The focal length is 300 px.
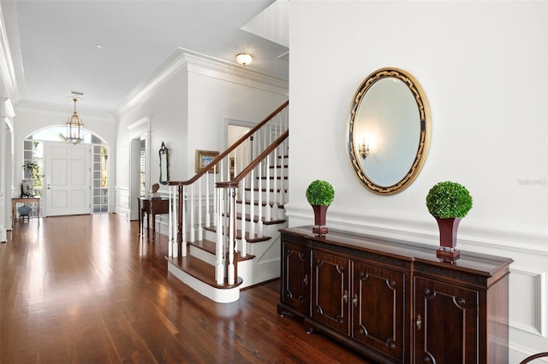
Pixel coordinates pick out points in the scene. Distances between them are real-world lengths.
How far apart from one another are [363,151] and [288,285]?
1.34 meters

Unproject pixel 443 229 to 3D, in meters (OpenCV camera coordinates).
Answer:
(0.99, 0.28, 1.76)

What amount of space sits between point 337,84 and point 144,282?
3.09 meters

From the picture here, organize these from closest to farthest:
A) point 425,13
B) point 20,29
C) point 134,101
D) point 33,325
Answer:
point 425,13 → point 33,325 → point 20,29 → point 134,101

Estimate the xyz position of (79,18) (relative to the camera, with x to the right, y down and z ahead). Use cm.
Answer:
(-262, -220, 402)

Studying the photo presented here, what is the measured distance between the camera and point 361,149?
2480 mm

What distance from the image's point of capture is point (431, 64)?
2068mm

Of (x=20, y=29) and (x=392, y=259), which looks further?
(x=20, y=29)

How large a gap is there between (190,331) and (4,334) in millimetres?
1440

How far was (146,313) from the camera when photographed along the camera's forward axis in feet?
9.02

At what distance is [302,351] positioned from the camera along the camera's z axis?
2150mm

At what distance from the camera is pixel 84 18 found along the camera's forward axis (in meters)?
4.02

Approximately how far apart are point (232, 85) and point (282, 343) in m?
5.02

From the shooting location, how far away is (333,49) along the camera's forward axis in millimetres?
2758

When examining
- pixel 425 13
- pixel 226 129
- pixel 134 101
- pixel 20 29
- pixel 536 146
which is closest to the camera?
pixel 536 146

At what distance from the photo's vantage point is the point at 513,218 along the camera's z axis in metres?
1.75

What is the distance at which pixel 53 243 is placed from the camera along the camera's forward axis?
217 inches

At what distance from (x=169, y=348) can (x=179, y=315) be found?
20.6 inches

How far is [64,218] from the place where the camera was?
8.80m

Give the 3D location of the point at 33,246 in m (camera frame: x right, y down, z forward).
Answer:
(-4.20, 1.13, 5.24)

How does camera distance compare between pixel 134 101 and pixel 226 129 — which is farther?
pixel 134 101

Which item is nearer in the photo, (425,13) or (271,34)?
(425,13)

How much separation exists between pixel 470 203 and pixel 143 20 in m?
4.43
